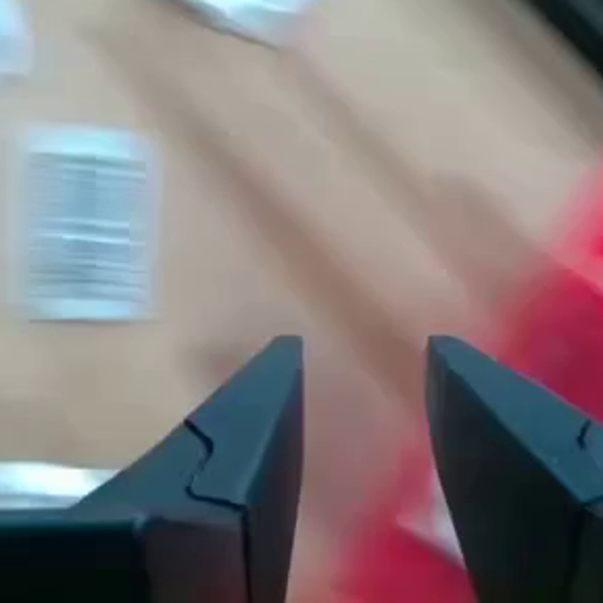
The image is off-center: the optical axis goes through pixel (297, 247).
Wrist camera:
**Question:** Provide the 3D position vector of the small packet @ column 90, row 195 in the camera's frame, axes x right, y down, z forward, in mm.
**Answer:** (-68, -17, 215)

